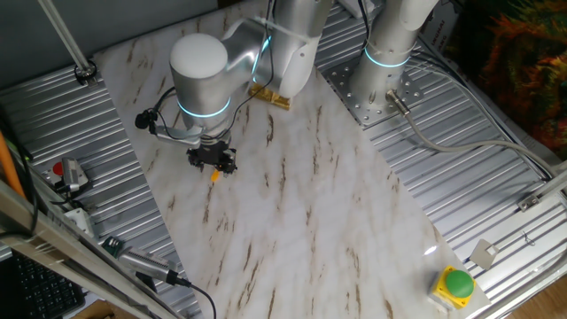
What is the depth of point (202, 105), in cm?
73.1
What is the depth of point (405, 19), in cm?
93.9
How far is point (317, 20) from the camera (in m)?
0.68
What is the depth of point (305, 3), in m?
0.66
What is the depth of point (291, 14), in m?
0.67
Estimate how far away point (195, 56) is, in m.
0.64
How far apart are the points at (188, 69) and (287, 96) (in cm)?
19.4
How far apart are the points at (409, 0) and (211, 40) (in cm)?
47.6
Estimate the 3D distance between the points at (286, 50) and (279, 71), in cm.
3.9
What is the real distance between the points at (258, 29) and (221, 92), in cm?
13.4
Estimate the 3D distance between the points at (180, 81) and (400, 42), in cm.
58.5
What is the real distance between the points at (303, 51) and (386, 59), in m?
0.44
